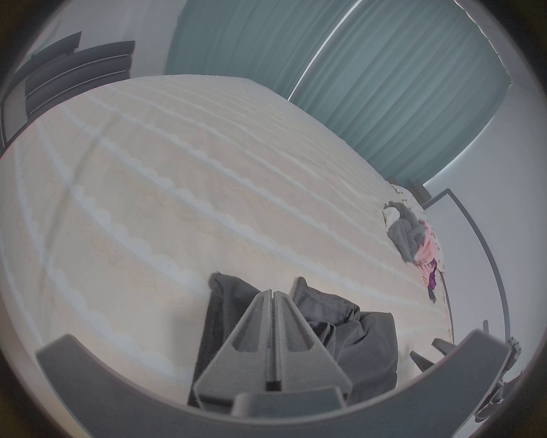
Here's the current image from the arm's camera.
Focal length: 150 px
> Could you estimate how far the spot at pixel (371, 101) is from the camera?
The spot at pixel (371, 101) sits about 94.2 cm away.
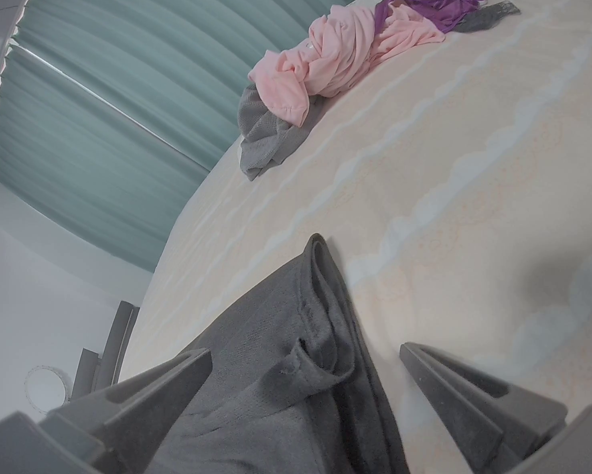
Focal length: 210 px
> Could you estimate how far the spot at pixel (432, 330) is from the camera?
The spot at pixel (432, 330) sits about 6.9 cm away.
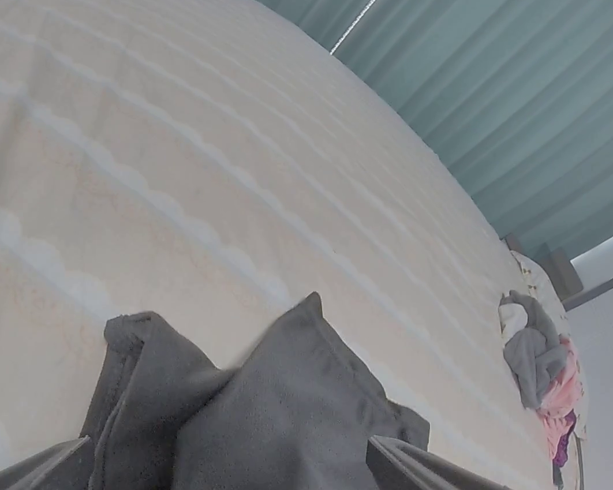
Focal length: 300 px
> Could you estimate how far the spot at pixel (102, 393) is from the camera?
The spot at pixel (102, 393) sits about 9.3 cm away.
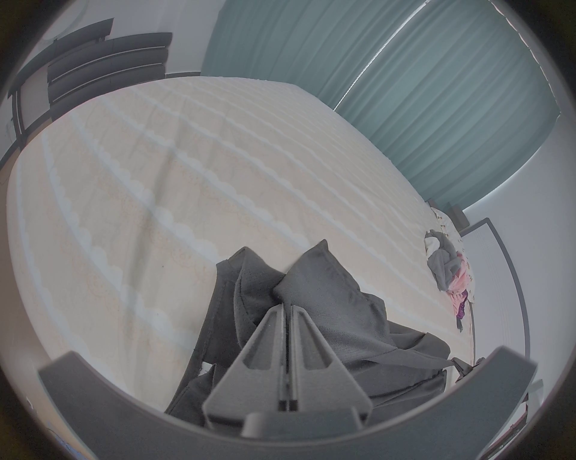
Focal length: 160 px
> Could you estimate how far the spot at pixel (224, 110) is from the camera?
The spot at pixel (224, 110) sits about 28.0 cm away.
